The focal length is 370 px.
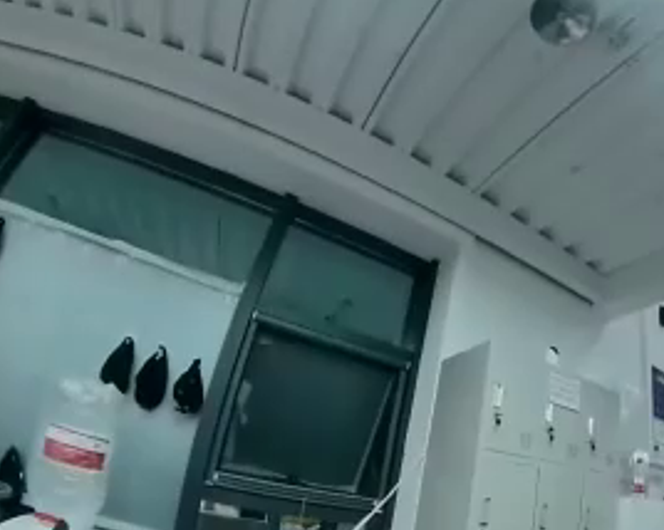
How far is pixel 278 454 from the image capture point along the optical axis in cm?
187.2

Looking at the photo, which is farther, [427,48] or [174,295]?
[174,295]

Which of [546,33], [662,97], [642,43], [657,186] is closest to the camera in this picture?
[546,33]

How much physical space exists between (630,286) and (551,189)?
94.6 centimetres

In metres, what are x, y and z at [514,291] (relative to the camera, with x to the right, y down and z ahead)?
(1.077, 0.123, 2.097)

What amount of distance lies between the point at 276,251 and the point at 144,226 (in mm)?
732

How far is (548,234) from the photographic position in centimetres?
221.0

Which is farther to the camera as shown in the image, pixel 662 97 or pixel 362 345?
pixel 362 345

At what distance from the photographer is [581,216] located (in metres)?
1.981

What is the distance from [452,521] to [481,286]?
1.331 meters

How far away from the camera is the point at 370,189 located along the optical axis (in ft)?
6.853

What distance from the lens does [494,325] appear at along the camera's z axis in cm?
194.9

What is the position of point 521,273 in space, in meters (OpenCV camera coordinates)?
(1.163, 0.013, 2.174)

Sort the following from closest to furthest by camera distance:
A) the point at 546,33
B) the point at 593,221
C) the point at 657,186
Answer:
the point at 546,33 < the point at 657,186 < the point at 593,221

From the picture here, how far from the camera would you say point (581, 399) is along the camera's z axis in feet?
4.431

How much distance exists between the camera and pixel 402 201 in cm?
210.5

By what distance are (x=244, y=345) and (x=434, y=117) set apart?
144.4cm

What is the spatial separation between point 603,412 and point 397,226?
1516 mm

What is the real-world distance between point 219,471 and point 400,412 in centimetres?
92.9

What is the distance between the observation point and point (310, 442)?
1911 mm

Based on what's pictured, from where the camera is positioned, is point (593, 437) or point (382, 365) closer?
point (593, 437)

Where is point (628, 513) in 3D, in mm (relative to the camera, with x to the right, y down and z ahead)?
(1331, 1156, 1111)

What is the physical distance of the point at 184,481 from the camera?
4.922 feet
